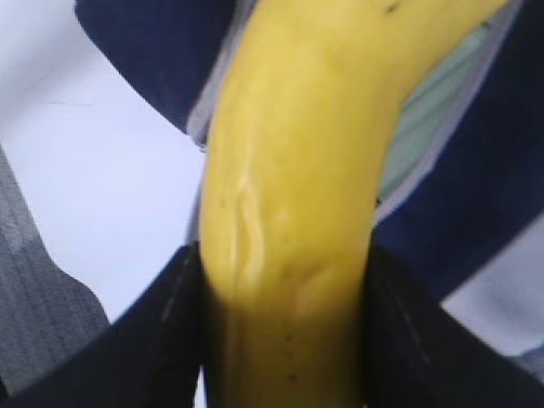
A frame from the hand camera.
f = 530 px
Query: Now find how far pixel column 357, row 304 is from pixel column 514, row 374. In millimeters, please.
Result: That's roughly 37 mm.
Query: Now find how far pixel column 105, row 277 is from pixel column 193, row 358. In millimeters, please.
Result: That's roughly 353 mm.
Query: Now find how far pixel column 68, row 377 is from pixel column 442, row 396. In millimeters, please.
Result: That's roughly 48 mm.
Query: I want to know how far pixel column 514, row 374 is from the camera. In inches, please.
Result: It's about 2.8 in away.
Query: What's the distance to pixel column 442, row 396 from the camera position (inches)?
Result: It's 2.6 in away.
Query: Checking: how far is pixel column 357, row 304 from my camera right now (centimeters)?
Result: 10.5 cm or so.
